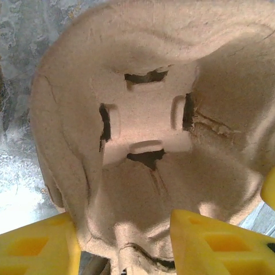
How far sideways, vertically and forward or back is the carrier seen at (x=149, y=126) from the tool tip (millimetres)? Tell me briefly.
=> Approximately 14 mm right, 18 mm up and 60 mm forward.
